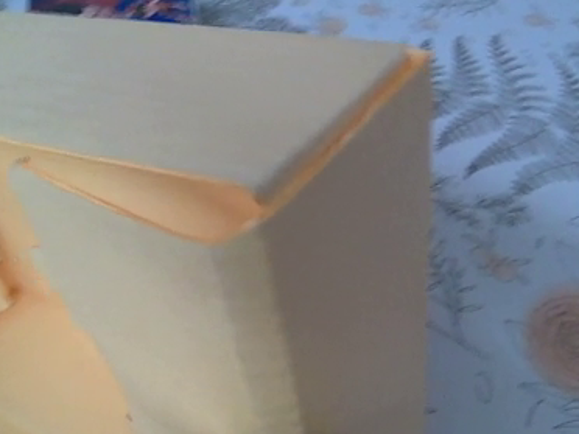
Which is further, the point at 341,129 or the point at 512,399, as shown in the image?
the point at 512,399

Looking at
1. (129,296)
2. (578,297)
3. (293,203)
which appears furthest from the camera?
(578,297)

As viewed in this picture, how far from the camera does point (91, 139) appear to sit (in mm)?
81

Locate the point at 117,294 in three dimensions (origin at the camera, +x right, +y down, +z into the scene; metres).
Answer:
(-0.027, 0.012, 0.093)

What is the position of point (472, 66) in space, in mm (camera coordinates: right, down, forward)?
(91, -75, 309)

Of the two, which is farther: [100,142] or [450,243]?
[450,243]

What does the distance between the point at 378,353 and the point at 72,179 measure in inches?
2.25

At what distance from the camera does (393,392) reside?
0.378 ft

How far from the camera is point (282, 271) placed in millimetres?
71

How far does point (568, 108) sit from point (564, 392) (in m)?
0.15

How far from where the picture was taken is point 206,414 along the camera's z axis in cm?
9.4

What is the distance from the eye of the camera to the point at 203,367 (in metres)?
0.09

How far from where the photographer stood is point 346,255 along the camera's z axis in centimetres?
8.5

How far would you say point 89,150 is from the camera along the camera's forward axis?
0.260 feet

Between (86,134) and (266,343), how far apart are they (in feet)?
0.12

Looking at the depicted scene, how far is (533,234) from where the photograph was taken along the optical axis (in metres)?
0.25

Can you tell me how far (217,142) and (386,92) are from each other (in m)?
0.03

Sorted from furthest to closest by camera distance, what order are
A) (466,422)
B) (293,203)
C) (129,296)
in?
1. (466,422)
2. (129,296)
3. (293,203)

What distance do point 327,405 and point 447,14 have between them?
28.9cm

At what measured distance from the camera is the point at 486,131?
28.3cm

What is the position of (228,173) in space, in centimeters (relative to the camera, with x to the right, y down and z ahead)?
(-0.7, -0.5, 6.9)

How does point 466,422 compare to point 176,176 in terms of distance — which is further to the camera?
point 466,422

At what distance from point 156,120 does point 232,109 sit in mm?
11
